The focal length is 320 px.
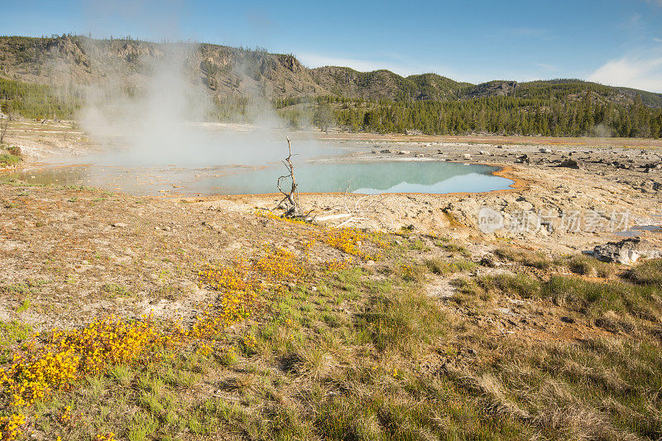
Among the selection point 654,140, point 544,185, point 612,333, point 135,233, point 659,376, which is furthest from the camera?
point 654,140

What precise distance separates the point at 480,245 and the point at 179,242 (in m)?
10.4

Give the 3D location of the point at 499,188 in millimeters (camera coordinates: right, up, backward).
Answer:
(12616, 2418, -23719)

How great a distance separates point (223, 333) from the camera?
18.7 feet

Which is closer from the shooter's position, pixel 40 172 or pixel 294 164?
pixel 40 172

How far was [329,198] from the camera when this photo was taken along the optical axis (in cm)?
1878

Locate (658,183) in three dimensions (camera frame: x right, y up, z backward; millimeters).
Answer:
(24197, 2753, -23406)

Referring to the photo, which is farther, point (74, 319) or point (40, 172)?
point (40, 172)

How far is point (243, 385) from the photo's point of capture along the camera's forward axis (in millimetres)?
4477

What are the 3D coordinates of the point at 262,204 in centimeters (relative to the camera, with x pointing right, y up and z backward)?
(-364, 84, -1688)

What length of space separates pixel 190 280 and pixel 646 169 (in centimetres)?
3898

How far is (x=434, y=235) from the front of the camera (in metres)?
12.9

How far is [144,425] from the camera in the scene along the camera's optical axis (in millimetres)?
3738

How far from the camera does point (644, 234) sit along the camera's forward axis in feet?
46.4

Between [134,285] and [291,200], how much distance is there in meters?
7.82

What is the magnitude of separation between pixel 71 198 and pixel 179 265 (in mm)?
7733

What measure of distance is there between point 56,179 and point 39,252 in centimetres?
1990

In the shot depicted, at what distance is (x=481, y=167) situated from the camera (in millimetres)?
35062

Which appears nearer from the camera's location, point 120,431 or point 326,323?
point 120,431

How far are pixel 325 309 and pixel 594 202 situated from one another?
19429mm

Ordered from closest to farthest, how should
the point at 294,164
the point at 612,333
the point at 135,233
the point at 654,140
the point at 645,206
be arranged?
1. the point at 612,333
2. the point at 135,233
3. the point at 645,206
4. the point at 294,164
5. the point at 654,140

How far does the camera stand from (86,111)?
79.0 meters

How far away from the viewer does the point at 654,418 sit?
389 centimetres
